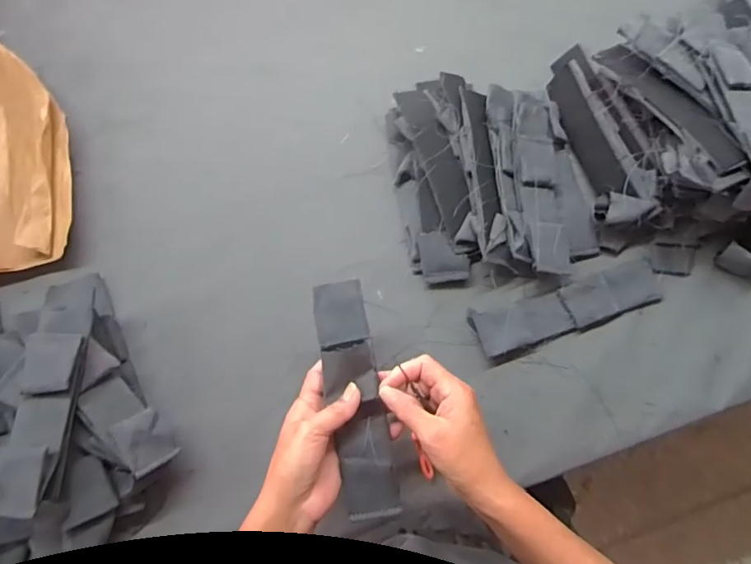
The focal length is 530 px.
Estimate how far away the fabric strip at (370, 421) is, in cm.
44.4
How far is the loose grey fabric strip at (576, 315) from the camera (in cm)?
54.8
